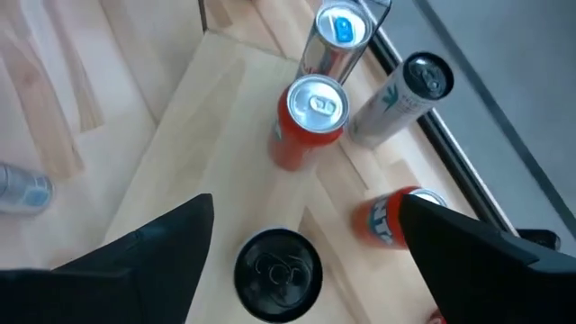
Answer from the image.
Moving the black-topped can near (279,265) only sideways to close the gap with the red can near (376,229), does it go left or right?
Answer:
right
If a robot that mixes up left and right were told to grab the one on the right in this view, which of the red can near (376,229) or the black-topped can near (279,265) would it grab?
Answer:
the black-topped can
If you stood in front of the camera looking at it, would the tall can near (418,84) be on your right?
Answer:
no
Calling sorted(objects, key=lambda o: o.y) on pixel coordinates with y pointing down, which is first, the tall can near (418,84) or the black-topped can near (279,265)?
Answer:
the tall can
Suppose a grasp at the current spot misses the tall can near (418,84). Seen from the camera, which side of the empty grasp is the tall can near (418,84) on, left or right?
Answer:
right
